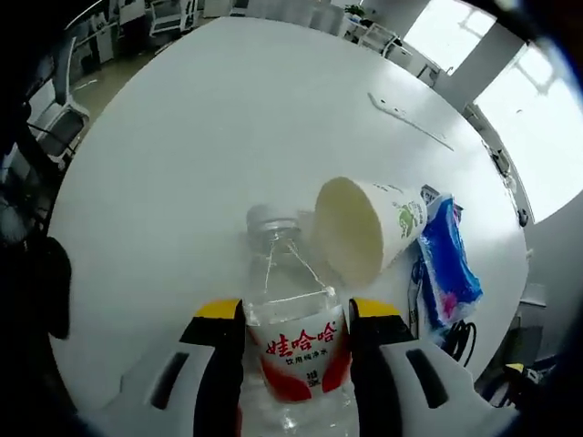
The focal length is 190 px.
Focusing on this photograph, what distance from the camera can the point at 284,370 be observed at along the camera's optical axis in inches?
2.96

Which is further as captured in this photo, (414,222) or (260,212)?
(260,212)

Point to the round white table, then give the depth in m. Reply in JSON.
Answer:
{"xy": [182, 137], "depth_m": 0.156}

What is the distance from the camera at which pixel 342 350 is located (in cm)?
8.2

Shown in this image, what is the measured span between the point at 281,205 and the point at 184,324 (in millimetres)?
122

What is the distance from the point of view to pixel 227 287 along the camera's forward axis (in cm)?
12.3

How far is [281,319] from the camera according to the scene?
79 mm

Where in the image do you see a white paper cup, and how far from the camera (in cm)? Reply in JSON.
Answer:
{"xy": [364, 228], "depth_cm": 10.9}

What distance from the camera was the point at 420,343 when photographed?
0.171 feet

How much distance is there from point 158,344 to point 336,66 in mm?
527

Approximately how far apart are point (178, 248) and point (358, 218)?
12.7 cm

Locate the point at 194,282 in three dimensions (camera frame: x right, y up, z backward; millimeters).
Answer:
(-72, -47, -116)

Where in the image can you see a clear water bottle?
(296, 337)

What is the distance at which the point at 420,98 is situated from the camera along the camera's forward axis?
44.8cm

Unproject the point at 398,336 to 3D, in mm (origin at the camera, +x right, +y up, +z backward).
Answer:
(43, -51, -62)

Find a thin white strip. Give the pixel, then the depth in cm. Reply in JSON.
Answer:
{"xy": [410, 123], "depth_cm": 31.5}

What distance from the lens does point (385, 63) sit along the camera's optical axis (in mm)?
527

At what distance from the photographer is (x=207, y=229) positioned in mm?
133

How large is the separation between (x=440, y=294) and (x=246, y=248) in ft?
0.66

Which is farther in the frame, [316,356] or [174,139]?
[174,139]

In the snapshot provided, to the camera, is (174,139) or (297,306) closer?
(297,306)

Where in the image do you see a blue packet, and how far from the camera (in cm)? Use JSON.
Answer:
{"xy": [446, 264], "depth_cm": 15.6}
